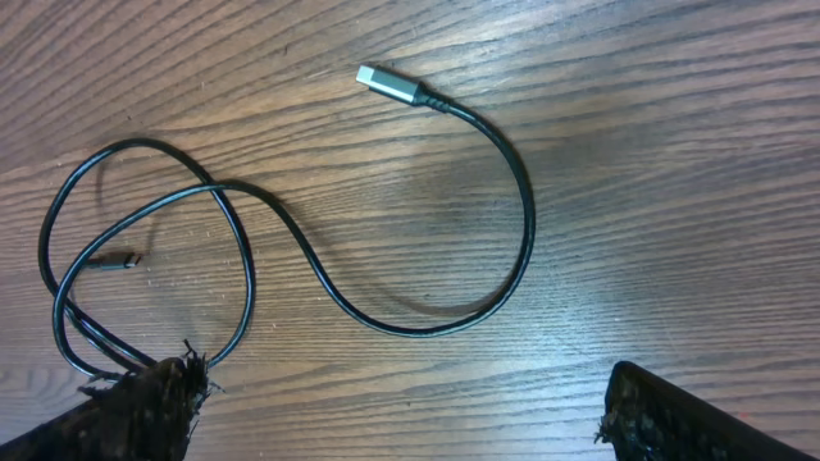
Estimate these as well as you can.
lateral/vertical alignment correction for the silver connector located at 386,82
(in millimeters)
10 mm to the left and 54 mm up
Would a 200 mm advance of the TCP along its approach vector fall short of the silver connector located at 386,82? Answer yes or no.
no
